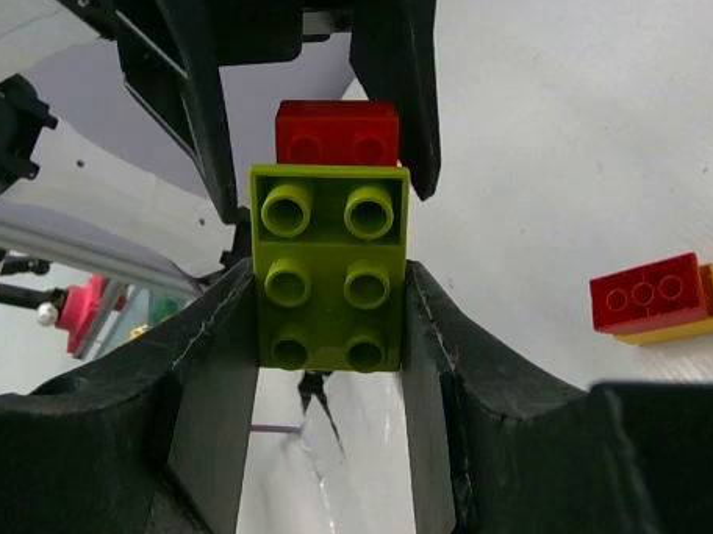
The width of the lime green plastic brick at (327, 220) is 3.2 centimetres.
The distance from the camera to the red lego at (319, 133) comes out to 14.4 centimetres.
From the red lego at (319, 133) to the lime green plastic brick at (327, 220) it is 2.2 centimetres.
